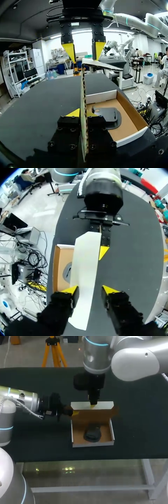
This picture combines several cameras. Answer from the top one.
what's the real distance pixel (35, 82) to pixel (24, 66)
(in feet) 8.7 ft
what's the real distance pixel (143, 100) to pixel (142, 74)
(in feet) 7.1 ft
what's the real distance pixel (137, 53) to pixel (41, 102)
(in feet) 17.6 ft
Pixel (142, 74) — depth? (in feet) 8.5 ft
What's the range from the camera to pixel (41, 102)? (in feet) 1.1 ft
